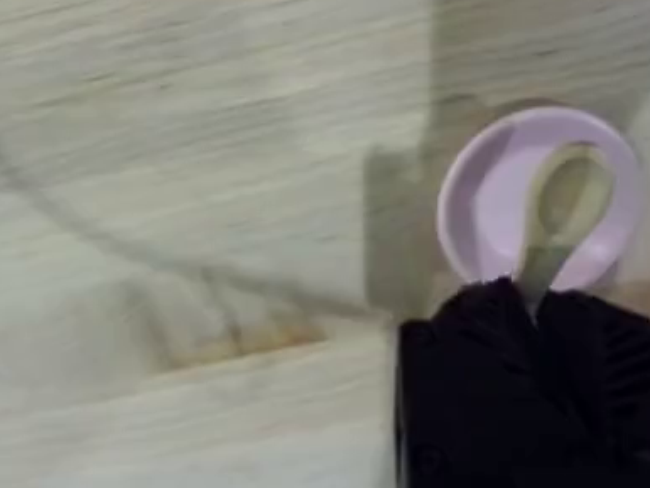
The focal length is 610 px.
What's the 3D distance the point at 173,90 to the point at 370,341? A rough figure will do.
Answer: 0.13 m.
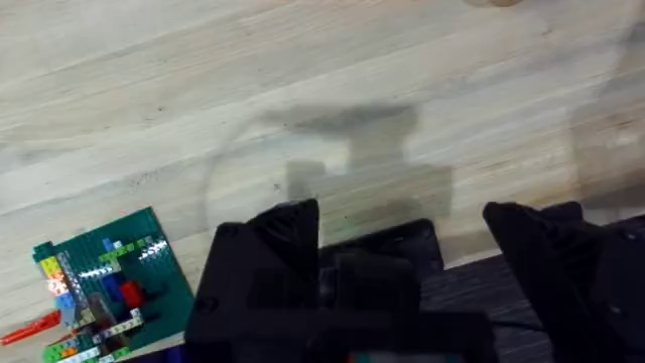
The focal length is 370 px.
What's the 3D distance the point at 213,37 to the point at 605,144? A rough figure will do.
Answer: 0.47 m.
